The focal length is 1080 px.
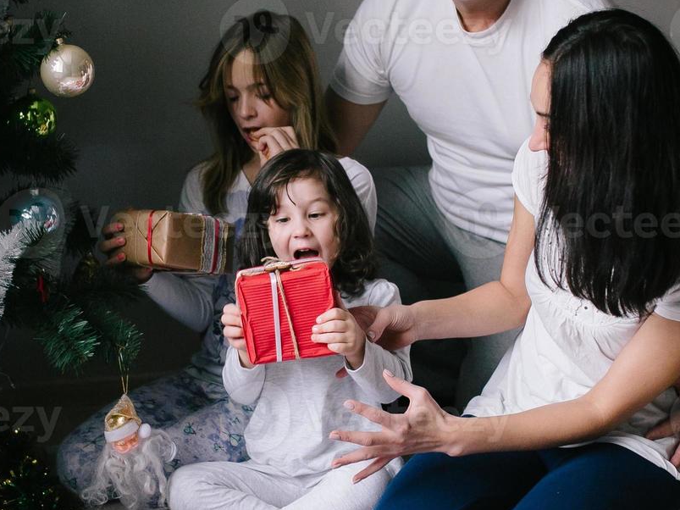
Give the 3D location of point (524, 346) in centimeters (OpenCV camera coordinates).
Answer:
(30, 15, 181)

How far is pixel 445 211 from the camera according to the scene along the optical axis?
240 centimetres

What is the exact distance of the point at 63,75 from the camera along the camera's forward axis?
170 cm

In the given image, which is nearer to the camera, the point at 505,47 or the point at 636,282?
the point at 636,282

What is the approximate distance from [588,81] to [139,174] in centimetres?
121

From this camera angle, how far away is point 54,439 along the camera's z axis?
2249mm

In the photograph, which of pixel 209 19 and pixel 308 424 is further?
pixel 209 19

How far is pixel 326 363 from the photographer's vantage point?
186cm

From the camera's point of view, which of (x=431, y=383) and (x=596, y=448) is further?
(x=431, y=383)

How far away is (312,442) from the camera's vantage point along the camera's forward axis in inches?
72.7

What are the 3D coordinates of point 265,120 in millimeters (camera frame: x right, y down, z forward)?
(-145, -261, 2097)

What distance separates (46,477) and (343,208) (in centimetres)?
71

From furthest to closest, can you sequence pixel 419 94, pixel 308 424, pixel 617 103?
pixel 419 94
pixel 308 424
pixel 617 103

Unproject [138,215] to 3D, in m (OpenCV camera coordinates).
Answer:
(-0.36, -0.07, 1.89)

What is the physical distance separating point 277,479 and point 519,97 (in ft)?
2.90

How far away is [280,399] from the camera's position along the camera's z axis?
1.88m

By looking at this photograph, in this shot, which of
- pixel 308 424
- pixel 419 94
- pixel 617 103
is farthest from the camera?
pixel 419 94

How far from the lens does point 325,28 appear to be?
2524 mm

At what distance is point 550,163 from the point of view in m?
1.59

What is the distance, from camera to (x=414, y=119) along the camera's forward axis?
2.40 meters

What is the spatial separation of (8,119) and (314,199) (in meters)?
0.52

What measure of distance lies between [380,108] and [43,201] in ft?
2.96

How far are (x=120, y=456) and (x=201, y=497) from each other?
161 mm
